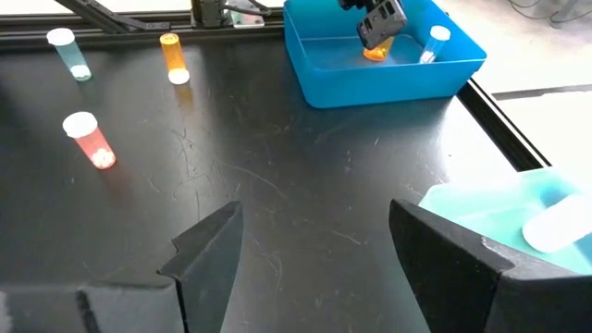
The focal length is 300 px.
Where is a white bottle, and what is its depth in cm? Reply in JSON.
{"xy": [560, 226], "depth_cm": 27.6}
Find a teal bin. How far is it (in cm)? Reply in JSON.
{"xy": [344, 80], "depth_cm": 37.0}
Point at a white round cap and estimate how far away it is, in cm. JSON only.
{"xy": [80, 124], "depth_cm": 28.3}
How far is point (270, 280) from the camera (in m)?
0.266
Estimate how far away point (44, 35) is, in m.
0.438
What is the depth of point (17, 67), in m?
0.413
